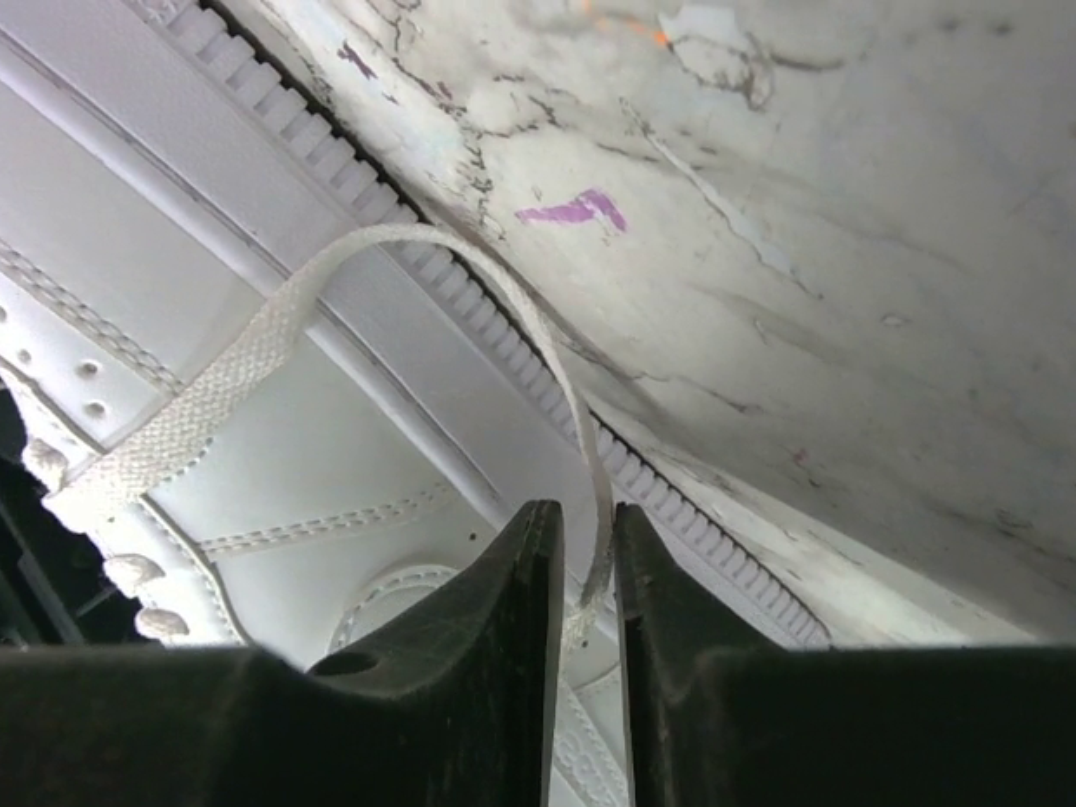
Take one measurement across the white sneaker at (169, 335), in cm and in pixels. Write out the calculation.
Actual size: about 7.2 cm
Edge pixels: (30, 436), (382, 182)
Apparent size = sqrt((382 - 30)^2 + (436 - 182)^2) = 434 px
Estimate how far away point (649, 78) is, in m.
0.06
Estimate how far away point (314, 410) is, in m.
0.13
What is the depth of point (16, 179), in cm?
10.9
